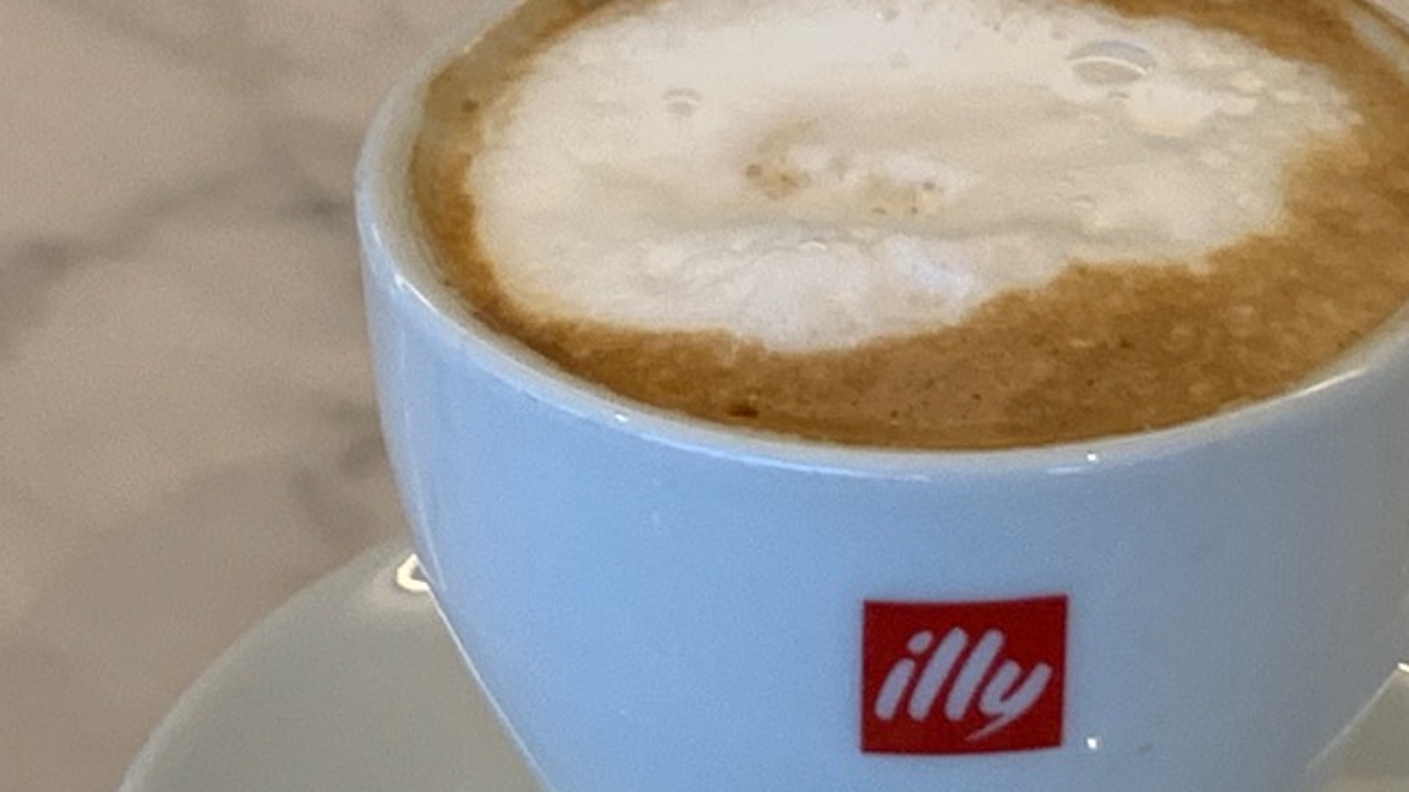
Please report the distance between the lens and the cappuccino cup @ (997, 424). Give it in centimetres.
Estimated at 36.3 centimeters.

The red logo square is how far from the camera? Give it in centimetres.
It's about 36.4 centimeters away.

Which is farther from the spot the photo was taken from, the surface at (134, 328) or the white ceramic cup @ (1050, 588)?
The surface at (134, 328) is the farther one.

